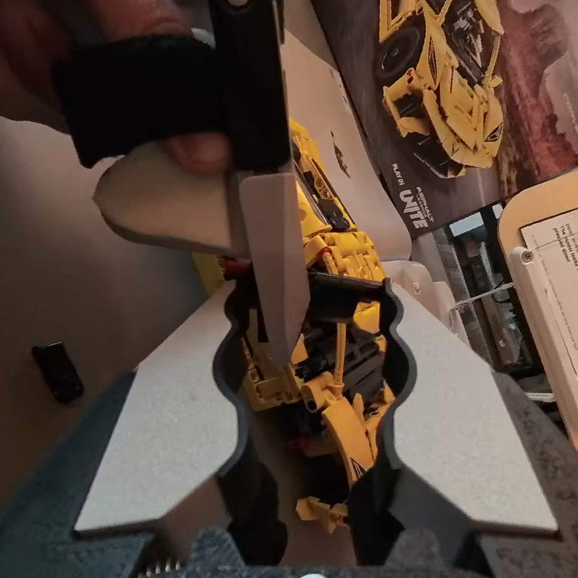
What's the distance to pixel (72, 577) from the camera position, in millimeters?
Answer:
55
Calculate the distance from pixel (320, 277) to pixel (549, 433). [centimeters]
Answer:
8.4
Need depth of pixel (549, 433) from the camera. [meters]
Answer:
0.070
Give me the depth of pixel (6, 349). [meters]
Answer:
0.147
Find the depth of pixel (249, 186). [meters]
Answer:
0.110
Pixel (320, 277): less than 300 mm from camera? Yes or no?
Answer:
Yes
